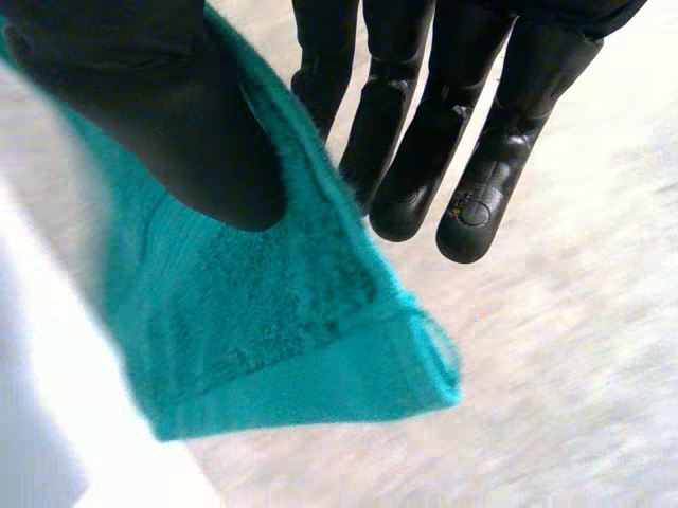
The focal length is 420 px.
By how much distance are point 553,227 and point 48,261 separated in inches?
30.21

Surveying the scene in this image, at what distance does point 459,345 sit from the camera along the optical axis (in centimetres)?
63.4

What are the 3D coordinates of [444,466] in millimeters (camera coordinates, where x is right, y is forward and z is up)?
(165, 626, -326)

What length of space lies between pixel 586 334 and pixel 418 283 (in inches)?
10.74

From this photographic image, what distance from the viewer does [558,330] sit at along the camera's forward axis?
63.9 centimetres

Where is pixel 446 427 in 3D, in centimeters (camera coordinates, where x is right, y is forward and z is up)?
(16.8, 62.8, -26.7)

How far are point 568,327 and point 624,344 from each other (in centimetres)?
9.2

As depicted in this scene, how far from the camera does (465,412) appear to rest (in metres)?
0.629

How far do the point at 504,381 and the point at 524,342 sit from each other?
6.7 centimetres

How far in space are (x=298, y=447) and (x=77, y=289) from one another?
15.86 inches

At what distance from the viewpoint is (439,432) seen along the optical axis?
0.628 m

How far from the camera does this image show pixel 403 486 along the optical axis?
0.621 m

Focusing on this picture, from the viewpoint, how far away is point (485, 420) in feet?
2.067

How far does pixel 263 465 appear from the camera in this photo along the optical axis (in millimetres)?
614

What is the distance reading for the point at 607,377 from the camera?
25.12 inches

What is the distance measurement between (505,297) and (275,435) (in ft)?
1.327

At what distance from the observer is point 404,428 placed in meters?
0.624

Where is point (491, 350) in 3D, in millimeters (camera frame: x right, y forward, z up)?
(238, 635, -153)
